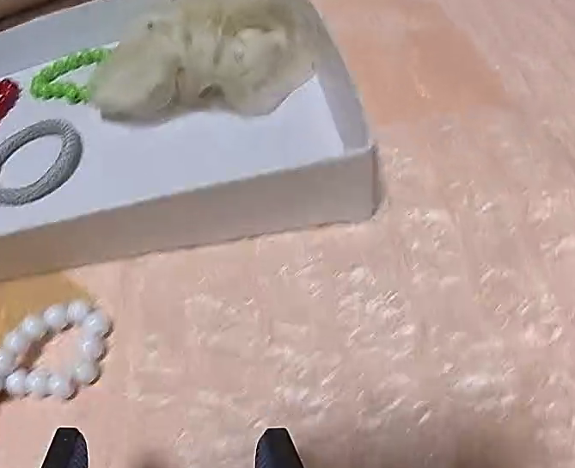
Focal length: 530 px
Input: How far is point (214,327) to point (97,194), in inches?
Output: 3.7
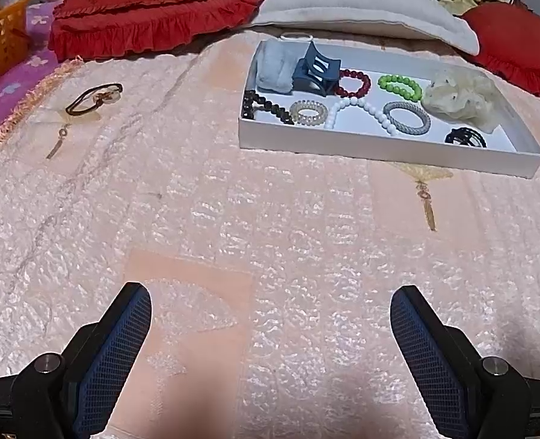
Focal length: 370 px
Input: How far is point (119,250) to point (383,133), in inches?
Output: 11.3
